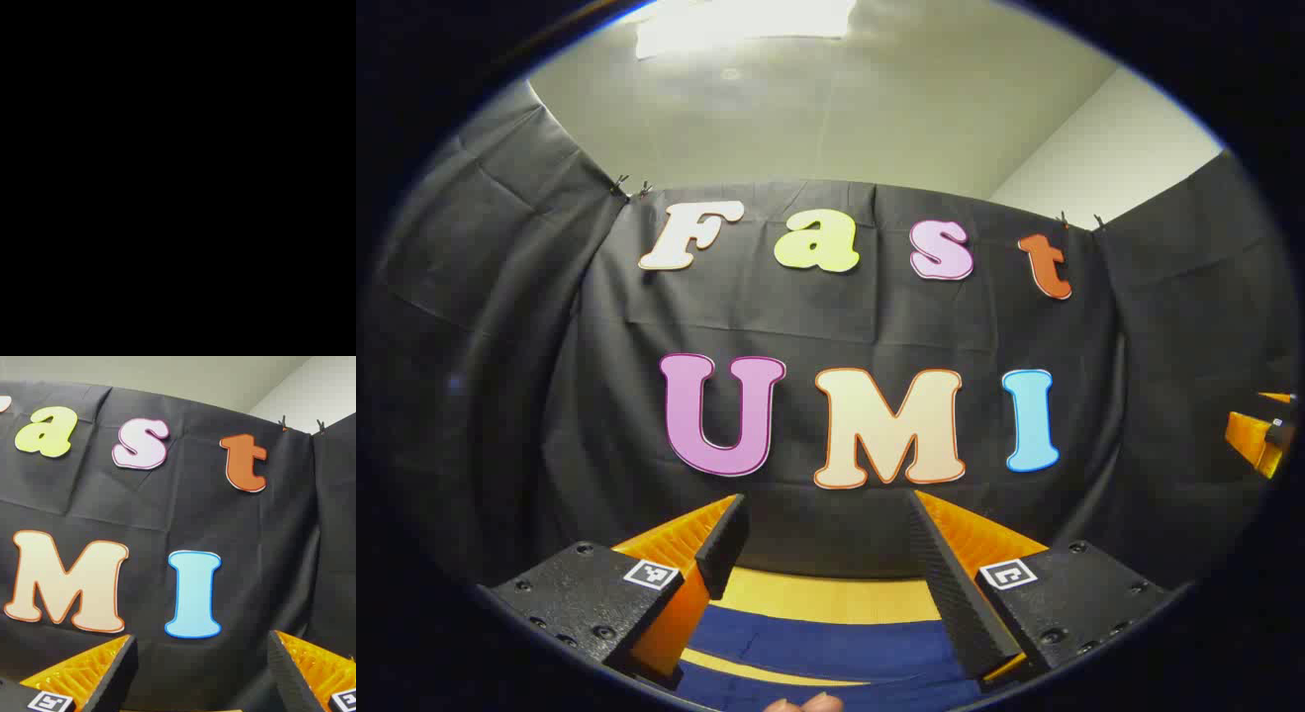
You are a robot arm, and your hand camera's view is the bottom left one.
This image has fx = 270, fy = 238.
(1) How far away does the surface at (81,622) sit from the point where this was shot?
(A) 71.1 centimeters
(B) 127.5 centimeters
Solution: (A) 71.1 centimeters
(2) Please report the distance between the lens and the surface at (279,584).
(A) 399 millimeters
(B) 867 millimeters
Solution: (B) 867 millimeters
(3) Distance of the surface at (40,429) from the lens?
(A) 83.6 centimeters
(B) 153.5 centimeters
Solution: (A) 83.6 centimeters
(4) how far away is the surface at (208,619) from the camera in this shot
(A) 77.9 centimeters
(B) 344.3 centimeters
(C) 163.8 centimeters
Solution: (A) 77.9 centimeters
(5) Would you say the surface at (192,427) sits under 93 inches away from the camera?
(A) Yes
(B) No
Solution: (A) Yes
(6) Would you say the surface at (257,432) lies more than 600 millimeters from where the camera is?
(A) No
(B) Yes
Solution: (B) Yes
